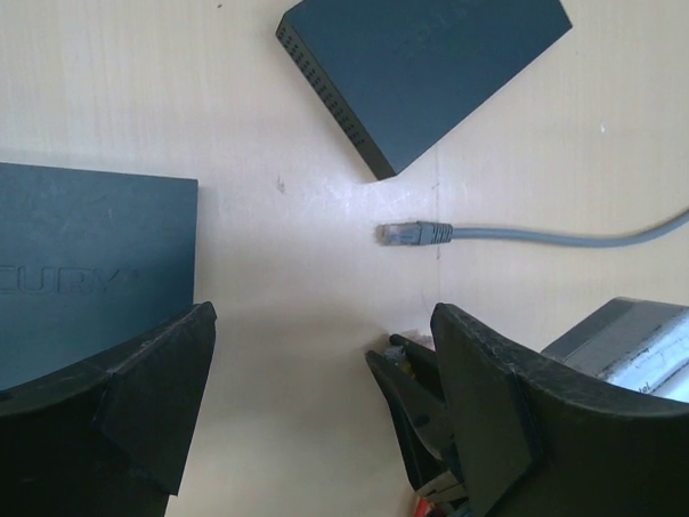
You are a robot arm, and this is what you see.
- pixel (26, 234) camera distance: 18.5 cm
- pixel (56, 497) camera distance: 6.7 cm
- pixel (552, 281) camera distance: 31.3 cm
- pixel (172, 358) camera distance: 11.2 cm
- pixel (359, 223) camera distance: 26.2 cm
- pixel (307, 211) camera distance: 25.1 cm
